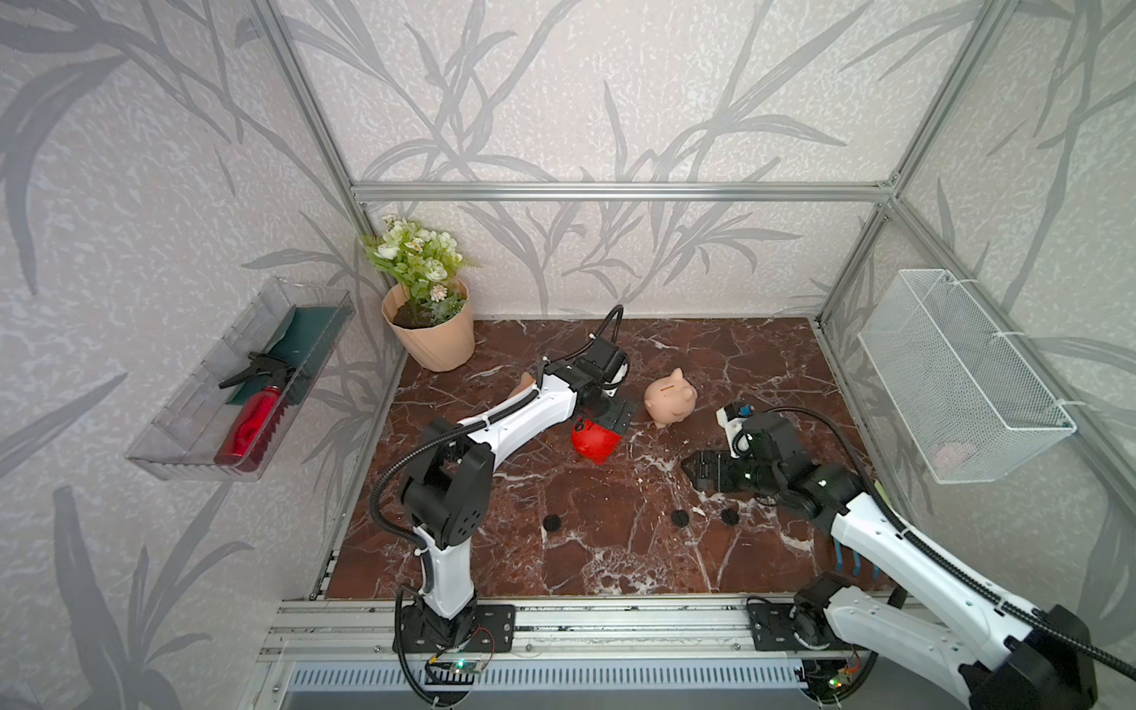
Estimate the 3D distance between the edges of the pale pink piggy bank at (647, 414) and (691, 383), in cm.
12.0
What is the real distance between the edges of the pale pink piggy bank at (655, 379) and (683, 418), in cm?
10.7
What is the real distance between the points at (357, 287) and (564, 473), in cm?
64.9
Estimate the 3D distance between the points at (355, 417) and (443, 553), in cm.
64.1
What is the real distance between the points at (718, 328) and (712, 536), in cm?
57.1
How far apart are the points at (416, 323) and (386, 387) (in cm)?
21.7
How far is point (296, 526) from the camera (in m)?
0.820
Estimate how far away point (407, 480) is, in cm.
51.0
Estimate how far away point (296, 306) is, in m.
0.793
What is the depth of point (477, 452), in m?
0.487
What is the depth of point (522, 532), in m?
0.858
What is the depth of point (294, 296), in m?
0.798
